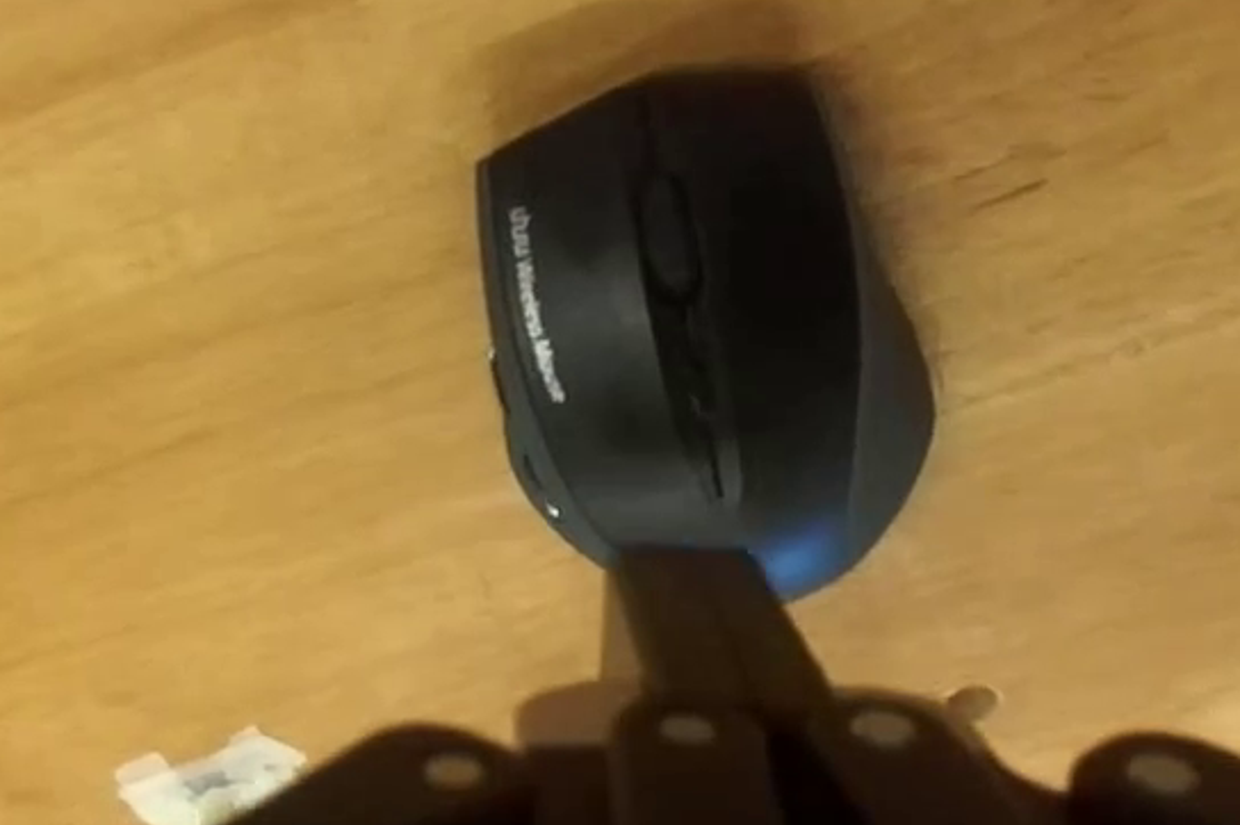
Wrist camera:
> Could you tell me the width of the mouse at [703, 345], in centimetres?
6.3 cm
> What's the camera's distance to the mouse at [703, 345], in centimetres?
25.3 cm
